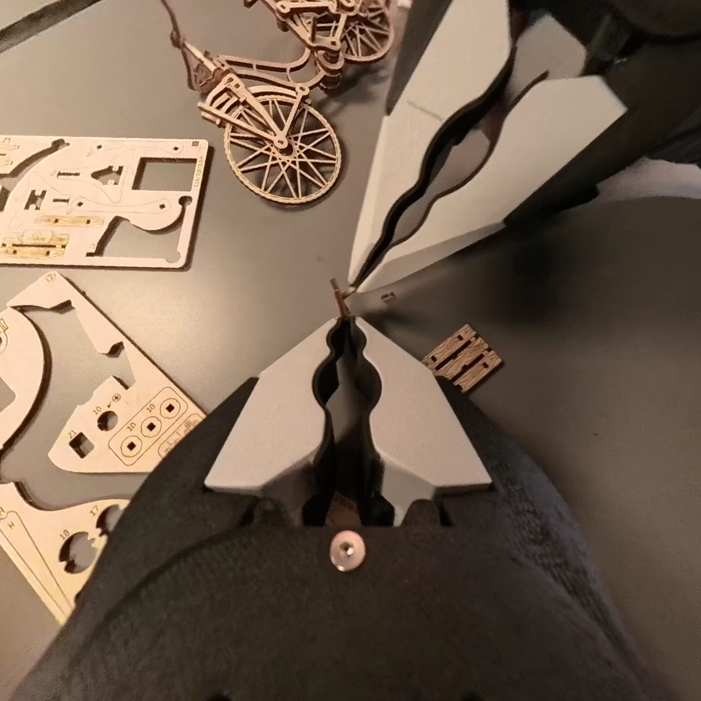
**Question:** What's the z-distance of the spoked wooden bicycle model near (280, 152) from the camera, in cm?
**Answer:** Around 17.1 cm.

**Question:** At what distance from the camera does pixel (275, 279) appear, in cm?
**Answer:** Around 16.2 cm.

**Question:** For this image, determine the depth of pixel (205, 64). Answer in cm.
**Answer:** Around 16.5 cm.

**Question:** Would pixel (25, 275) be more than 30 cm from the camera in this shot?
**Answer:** Nope.

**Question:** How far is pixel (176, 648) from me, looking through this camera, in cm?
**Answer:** Around 4.0 cm.

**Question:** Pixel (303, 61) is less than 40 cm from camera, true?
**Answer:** Yep.

